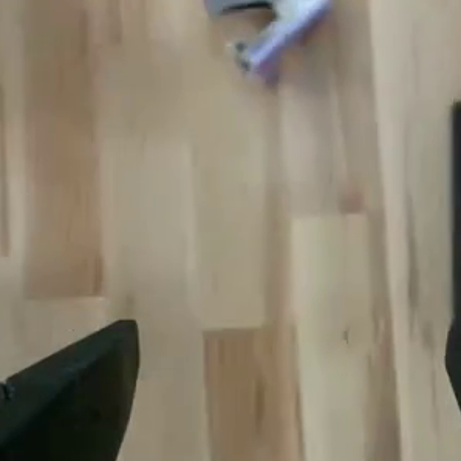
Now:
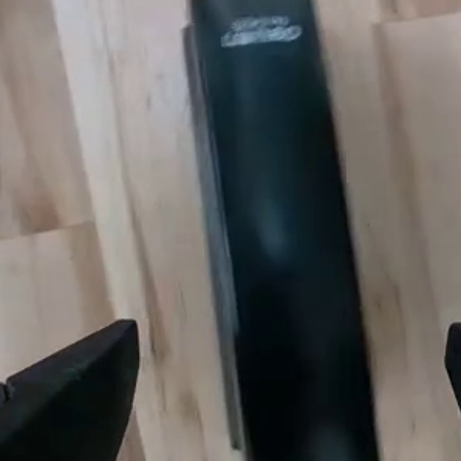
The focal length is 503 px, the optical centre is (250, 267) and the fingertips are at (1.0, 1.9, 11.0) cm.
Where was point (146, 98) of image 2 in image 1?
[422, 141]
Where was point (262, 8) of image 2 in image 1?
out of view
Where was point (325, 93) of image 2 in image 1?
out of view
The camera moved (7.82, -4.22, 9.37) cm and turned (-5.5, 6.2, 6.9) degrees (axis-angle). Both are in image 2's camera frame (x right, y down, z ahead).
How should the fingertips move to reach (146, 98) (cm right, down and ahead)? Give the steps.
In image 1: (422, 141)
Lens distortion: small
With the camera's turn undone = (422, 141) rotated by (5.5, -6.2, -6.9) degrees = (348, 76)
Disparity in x = 348 - 146 = 202 px
Pixels from centre = 348 - 250 = 98 px
Depth = (focal length * move right - pixels from centre * move ahead) / disparity = (503 * 7.82 - 98 * 9.37) / 202 = (3933.46 - 918.26) / 202 = 3015.2 / 202 = 14.9 cm
Right of the camera = (x - centre x) * depth / focal length = (146 - 250) * 14.9 / 503 = -3.1 cm
Down from the camera = (y - centre y) * depth / focal length = (98 - 267) * 14.9 / 503 = -5.0 cm
Offset = (right, down, depth) - fingertips = (-3.1, -5.0, 14.9) - (1.0, 1.9, 11.0) = (-4.1, -6.9, 3.9) cm
Between the fingers? no
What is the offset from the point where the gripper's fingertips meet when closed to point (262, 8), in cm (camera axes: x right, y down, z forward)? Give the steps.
In image 1: out of view, so can't triangulate
Depth by eye ≈ 11.2 cm
Right of the camera = (x - centre x) * depth / focal length = (262 - 250) * 11.2 / 503 = 0.3 cm
Down from the camera = (y - centre y) * depth / focal length = (8 - 267) * 11.2 / 503 = -5.8 cm
Offset = (right, down, depth) - fingertips = (0.3, -5.8, 11.2) - (1.0, 1.9, 11.0) = (-0.7, -7.7, 0.2) cm
Between the fingers? no
